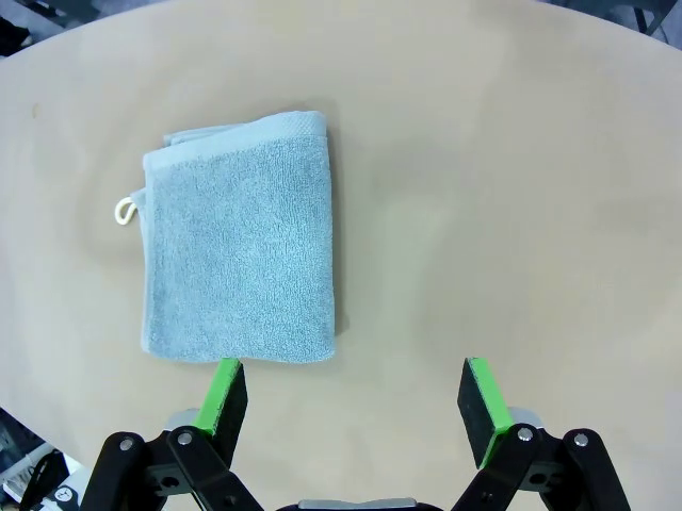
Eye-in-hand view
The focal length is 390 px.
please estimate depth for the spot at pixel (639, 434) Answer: Maybe 26.6 centimetres.
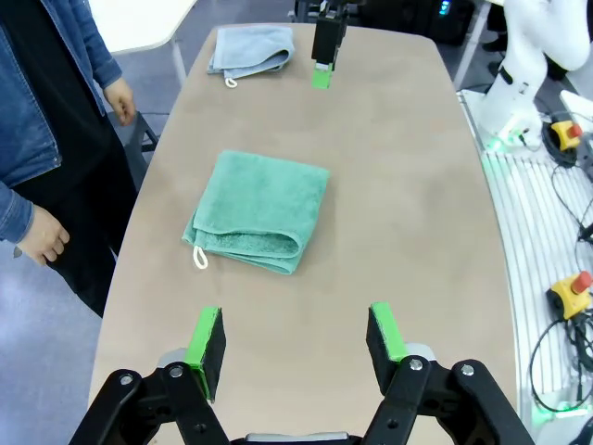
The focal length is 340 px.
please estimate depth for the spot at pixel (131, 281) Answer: Maybe 44.8 centimetres.
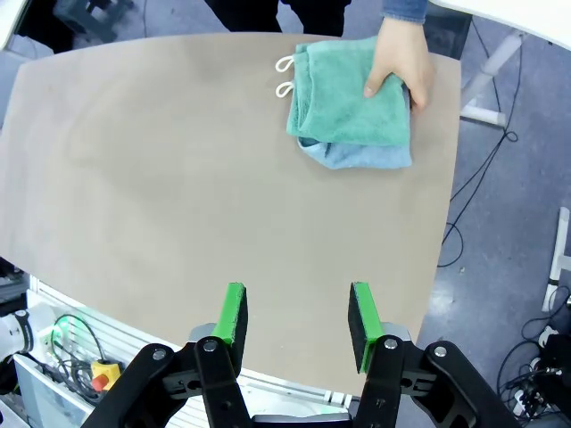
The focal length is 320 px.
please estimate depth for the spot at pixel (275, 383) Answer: Maybe 66.9 centimetres.
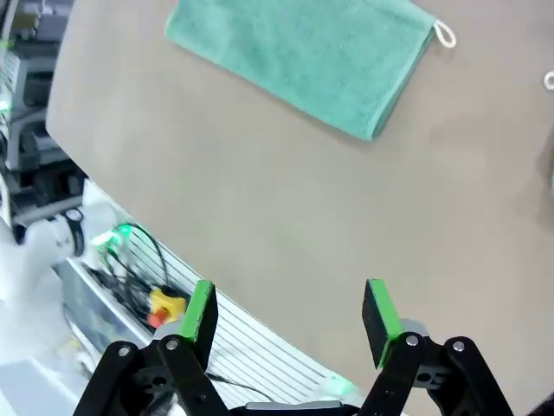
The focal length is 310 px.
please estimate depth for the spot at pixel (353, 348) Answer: Maybe 40.8 centimetres.
